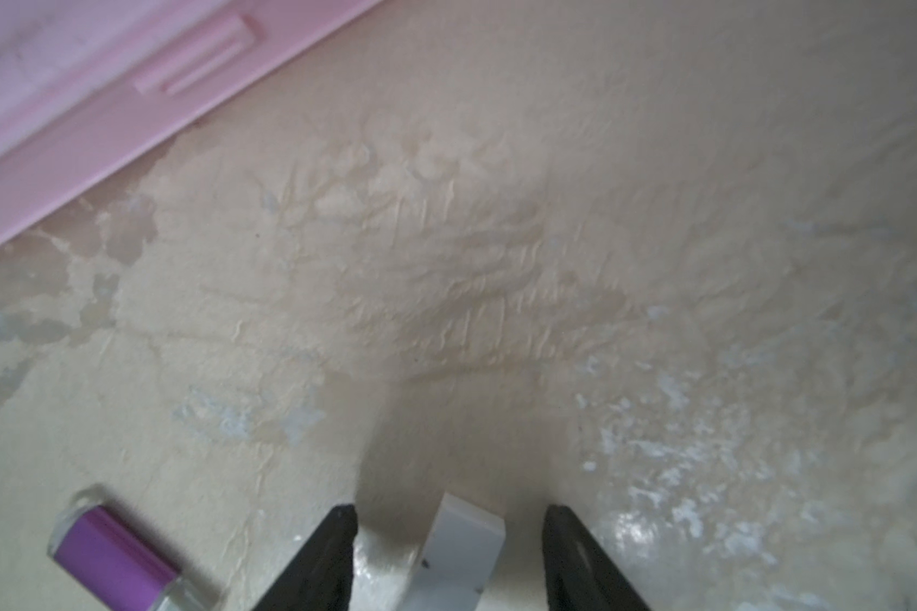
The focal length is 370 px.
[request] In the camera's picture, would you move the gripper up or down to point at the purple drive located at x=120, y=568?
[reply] down
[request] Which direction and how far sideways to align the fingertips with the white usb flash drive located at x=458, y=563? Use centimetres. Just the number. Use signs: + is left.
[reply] -0.2
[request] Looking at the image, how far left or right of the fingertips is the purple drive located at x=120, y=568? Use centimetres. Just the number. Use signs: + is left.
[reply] 9.3
